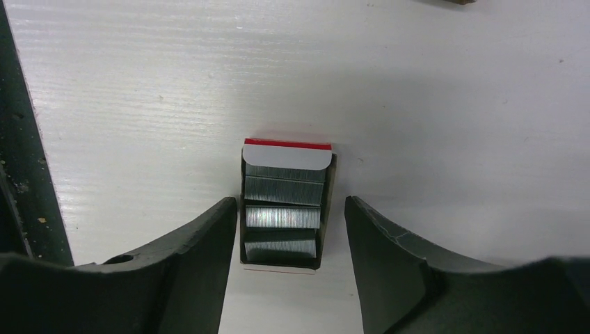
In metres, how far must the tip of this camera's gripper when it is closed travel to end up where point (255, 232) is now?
0.023

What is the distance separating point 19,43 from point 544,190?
247mm

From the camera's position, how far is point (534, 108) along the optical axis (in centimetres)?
13.1

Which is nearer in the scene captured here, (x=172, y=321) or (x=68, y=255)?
(x=172, y=321)

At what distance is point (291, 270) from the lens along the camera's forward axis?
16.5cm

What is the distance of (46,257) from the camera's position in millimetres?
172

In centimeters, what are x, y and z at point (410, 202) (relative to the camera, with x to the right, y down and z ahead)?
(5.9, 1.7, 15.1)

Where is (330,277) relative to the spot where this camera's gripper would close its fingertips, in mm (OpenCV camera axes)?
(22, 46, 22)

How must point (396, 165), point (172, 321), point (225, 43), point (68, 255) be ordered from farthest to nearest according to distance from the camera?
point (68, 255) > point (396, 165) > point (225, 43) > point (172, 321)

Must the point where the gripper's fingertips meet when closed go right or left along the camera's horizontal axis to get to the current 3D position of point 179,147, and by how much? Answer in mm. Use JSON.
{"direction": "left", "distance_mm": 52}

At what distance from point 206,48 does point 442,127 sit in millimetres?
108

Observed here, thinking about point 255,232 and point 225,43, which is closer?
point 225,43

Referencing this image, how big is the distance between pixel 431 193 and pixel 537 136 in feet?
0.172

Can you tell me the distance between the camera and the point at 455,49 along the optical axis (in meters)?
0.122

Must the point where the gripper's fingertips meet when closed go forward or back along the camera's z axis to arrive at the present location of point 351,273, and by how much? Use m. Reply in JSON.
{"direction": "forward", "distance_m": 0.021}

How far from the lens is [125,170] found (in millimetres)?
146

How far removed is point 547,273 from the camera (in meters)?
0.036

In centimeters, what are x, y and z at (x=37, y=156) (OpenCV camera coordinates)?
(-12.6, -0.5, 14.6)

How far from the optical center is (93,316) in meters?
0.048

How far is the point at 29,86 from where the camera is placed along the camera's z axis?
13.0 cm

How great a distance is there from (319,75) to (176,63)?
0.060 meters

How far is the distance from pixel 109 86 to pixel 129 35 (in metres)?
0.024

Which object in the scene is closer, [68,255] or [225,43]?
[225,43]

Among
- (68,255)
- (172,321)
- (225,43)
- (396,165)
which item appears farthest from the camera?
(68,255)

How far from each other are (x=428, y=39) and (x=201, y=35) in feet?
0.302

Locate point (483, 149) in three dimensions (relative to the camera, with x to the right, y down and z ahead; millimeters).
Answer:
(88, -8, 139)

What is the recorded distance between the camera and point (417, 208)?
6.00 inches
